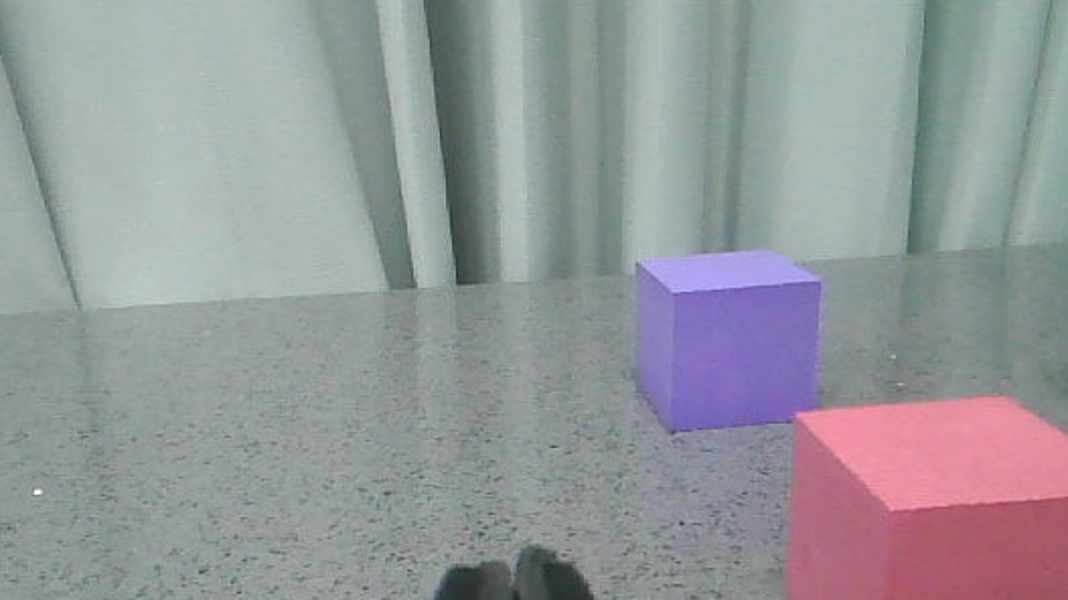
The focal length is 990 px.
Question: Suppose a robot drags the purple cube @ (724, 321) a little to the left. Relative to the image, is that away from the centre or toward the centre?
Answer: Toward the centre.

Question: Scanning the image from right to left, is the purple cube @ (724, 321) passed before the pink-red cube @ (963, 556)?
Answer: No.

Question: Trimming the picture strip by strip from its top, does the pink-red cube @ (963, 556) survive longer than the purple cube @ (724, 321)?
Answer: Yes.

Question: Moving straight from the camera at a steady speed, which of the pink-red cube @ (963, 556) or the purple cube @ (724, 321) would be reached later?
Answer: The purple cube.

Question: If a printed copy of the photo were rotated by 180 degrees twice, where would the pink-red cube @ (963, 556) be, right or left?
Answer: Right.

